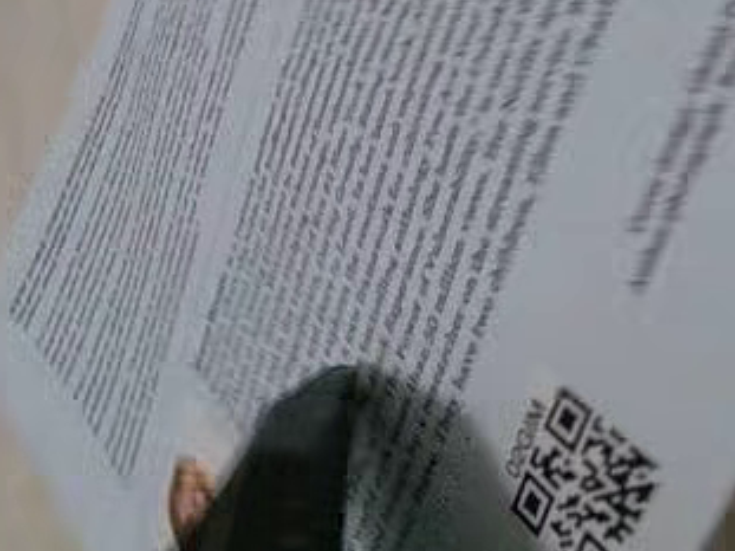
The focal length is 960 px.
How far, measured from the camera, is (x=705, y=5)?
0.254 ft

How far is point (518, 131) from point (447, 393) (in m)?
0.027

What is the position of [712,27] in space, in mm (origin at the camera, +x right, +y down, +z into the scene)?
(28, -20, 76)

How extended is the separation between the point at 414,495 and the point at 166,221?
0.270 feet

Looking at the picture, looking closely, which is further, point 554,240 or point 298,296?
point 298,296

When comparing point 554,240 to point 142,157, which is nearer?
point 554,240

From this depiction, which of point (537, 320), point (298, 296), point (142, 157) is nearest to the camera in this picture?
point (537, 320)

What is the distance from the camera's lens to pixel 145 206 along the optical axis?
0.174m

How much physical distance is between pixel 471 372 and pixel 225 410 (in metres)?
0.053

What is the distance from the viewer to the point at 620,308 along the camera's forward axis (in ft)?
0.259

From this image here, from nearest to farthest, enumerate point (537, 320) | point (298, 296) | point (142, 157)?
point (537, 320)
point (298, 296)
point (142, 157)

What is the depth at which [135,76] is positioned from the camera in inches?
7.52

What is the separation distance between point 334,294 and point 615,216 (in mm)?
45

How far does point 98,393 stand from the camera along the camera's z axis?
0.574ft

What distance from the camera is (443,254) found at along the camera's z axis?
102 mm

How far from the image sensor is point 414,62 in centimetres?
11.2

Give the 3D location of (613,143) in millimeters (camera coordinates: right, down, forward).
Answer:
(22, -12, 83)

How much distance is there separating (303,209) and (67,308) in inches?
3.40

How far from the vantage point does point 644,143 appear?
3.16 inches

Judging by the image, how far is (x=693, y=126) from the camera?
0.249 ft

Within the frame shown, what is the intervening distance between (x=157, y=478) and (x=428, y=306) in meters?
0.068

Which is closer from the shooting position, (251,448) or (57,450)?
(251,448)

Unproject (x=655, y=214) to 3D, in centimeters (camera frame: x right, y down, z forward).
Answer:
(2.4, -0.5, 7.8)
